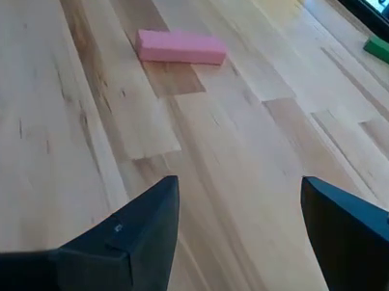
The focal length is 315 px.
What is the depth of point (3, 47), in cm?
21.9
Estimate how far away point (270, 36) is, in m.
0.352
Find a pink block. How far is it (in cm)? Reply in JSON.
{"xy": [182, 46], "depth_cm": 26.1}
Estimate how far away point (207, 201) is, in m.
0.194
